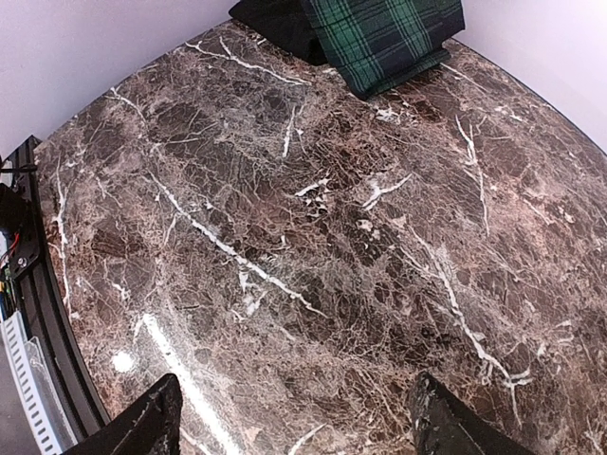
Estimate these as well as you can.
### hey which is further back, the black cloth at (276, 23) or pixel (221, 118)
The black cloth at (276, 23) is deeper.

### Which one's further back, pixel (297, 381) or pixel (550, 181)?
Pixel (550, 181).

### which is nearer, pixel (192, 245) or pixel (148, 384)
Pixel (148, 384) is nearer the lens.

### How far is pixel (345, 30) from me, looking through this camera (mm)?
Close to 319 mm.

### How far is pixel (345, 30) located from the black cloth at (276, 23) (mm)?
approx 217 mm

